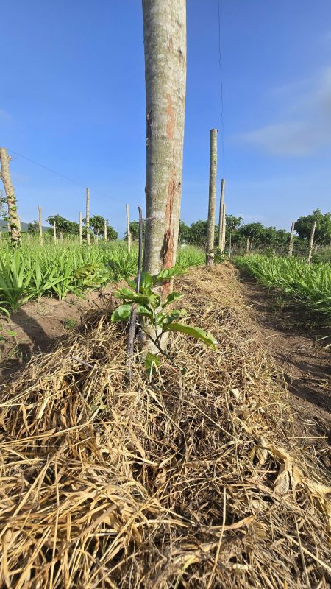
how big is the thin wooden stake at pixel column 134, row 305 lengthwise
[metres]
Taking its longest dimension, the thin wooden stake at pixel column 134, row 305 measures about 0.530 meters.
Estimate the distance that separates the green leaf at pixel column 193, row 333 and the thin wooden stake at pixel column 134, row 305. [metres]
The direct distance between the green leaf at pixel column 193, row 333 and the thin wooden stake at pixel column 134, row 305 works out to 0.208 meters.
